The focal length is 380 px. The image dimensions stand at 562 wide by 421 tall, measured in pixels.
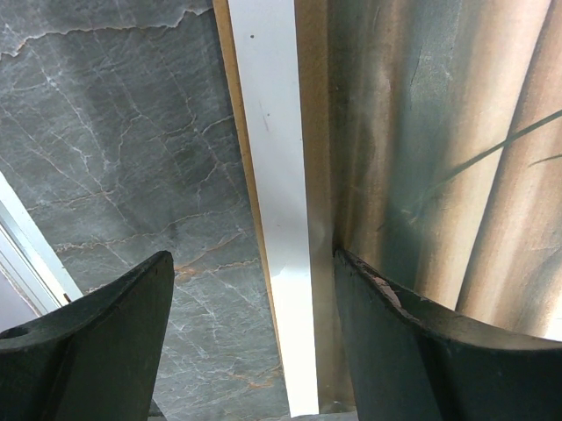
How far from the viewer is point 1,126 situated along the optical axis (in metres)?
0.120

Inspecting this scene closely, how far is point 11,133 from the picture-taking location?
4.81 inches

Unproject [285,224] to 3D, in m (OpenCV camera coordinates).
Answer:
(0.002, 0.005, 0.144)

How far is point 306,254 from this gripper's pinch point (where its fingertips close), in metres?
0.022

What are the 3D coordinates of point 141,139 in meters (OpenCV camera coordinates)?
(-0.047, -0.024, 0.125)

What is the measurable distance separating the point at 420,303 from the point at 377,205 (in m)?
0.052

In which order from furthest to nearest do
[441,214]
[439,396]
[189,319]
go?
[189,319], [441,214], [439,396]

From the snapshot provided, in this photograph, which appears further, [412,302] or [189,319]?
[189,319]

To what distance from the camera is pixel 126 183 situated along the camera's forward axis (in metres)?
0.135

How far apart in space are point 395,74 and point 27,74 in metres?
0.111

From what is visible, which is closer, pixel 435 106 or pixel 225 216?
pixel 435 106

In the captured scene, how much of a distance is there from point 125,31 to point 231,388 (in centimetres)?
19.9

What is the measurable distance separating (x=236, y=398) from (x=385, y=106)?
197 mm

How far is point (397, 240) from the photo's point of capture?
0.150 metres

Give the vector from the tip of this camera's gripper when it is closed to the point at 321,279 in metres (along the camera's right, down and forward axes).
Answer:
(0.029, 0.010, 0.014)

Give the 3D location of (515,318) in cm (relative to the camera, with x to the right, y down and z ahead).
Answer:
(10.7, 5.0, 18.0)

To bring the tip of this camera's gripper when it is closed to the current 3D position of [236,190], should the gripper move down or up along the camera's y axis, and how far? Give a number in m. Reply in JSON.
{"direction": "up", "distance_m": 0.026}

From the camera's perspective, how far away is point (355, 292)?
11.7cm

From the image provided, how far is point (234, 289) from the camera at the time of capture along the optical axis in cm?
17.1

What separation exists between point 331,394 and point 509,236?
13.4cm

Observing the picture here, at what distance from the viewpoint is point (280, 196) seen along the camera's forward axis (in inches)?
5.39

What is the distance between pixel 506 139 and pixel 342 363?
135 mm

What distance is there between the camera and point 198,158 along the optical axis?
12.9 cm

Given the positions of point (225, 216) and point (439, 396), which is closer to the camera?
point (439, 396)

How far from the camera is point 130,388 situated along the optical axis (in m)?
0.094

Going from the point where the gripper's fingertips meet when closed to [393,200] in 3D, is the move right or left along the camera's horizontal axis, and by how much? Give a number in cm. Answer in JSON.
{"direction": "right", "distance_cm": 5.2}

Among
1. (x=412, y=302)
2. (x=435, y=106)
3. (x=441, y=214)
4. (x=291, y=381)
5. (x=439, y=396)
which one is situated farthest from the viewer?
(x=291, y=381)
